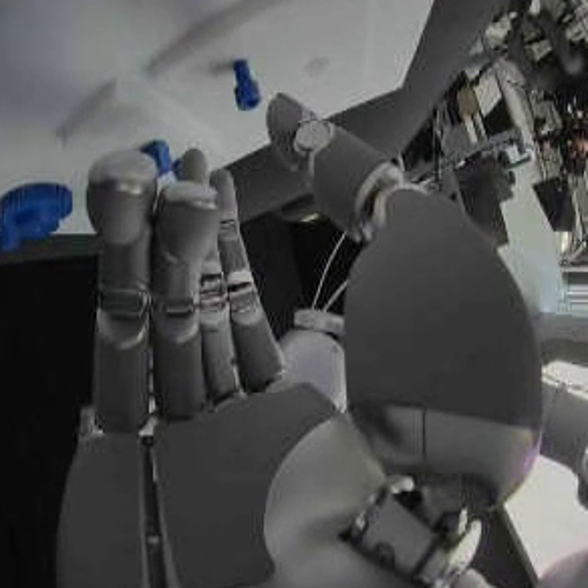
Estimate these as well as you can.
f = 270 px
For this image, determine the depth of point (137, 49). [mm] No need to be exact. Tell me briefly.
Along the camera's viewing axis, point (137, 49) is 88mm out.

Give the depth of point (254, 9) relative to the camera. [mm] No need to be exact. Tell me briefly.
The scene depth at point (254, 9) is 90mm.

Depth to point (143, 87), please. [mm] No need to be exact. Tell me briefly.
The camera is separated from point (143, 87) by 111mm.

